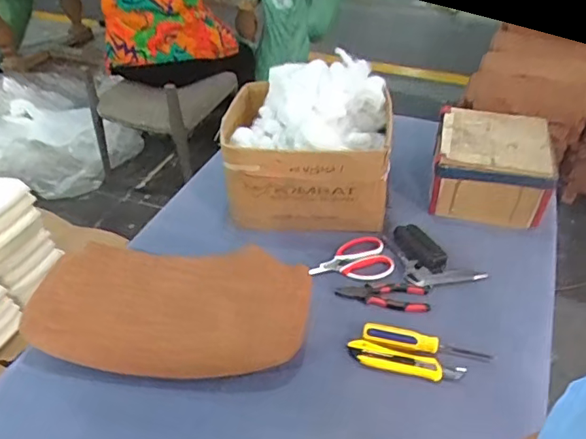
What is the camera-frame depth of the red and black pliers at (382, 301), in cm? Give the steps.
Edges: (334, 291), (429, 305)
Actual size across the line of sight ≈ 15.9 cm
Size in the image = sqrt((429 - 334)^2 + (305 - 291)^2) = 96 px
Focal length ≈ 510 px
Distance = focal length * actual size / size in the image = 510 * 15.9 / 96 = 84.5 cm
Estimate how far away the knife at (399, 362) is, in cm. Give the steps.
Edges: (346, 347), (463, 376)
Actual size across the line of sight ≈ 17.5 cm
Size in the image = sqrt((463 - 346)^2 + (376 - 347)^2) = 121 px
Distance = focal length * actual size / size in the image = 510 * 17.5 / 121 = 73.8 cm
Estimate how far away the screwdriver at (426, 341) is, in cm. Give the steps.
Edges: (362, 330), (492, 358)
Actual size across the line of sight ≈ 19.9 cm
Size in the image = sqrt((492 - 362)^2 + (358 - 330)^2) = 133 px
Distance = focal length * actual size / size in the image = 510 * 19.9 / 133 = 76.3 cm
